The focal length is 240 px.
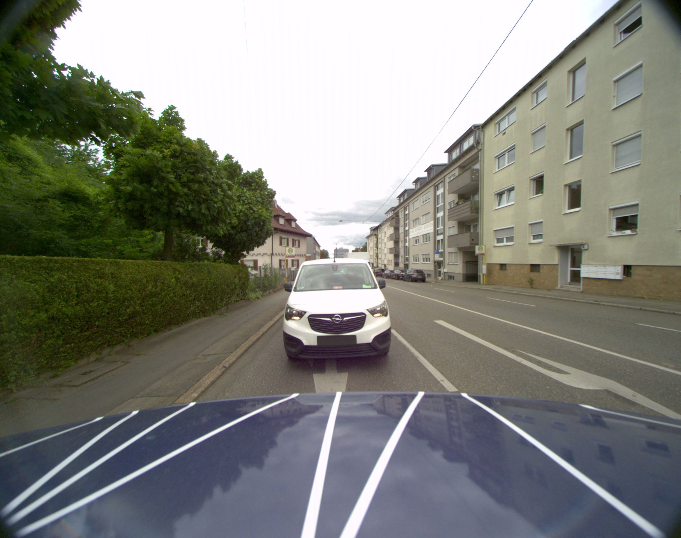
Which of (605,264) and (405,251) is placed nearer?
(605,264)

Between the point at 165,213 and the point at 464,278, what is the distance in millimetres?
25029

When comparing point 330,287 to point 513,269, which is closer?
point 330,287

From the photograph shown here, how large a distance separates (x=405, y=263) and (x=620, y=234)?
30.8 meters

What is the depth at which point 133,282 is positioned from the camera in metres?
4.50

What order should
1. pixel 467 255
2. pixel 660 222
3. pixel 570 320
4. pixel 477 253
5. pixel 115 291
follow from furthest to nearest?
pixel 467 255, pixel 477 253, pixel 660 222, pixel 570 320, pixel 115 291

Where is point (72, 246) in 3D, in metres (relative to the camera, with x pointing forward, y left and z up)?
(7.78, 8.60, 0.73)

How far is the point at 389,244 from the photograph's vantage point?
181 feet

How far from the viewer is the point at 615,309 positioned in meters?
9.32

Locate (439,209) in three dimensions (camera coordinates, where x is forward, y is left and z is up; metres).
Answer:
(30.31, -12.28, 7.31)

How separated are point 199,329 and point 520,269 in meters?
19.3

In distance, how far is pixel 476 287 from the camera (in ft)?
61.3

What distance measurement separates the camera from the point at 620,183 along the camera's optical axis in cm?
1097

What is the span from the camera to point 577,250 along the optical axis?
1437 centimetres

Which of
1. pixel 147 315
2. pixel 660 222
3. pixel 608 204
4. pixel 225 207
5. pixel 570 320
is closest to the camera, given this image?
pixel 147 315

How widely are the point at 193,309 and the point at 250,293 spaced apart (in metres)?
5.92

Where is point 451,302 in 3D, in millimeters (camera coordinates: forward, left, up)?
(11078, -5042, -1530)

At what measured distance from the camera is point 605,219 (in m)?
11.6

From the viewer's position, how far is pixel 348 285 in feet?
18.6

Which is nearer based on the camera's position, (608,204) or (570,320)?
(570,320)

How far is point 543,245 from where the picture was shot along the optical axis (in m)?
15.0

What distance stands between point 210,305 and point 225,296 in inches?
35.1

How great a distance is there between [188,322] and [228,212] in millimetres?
3065
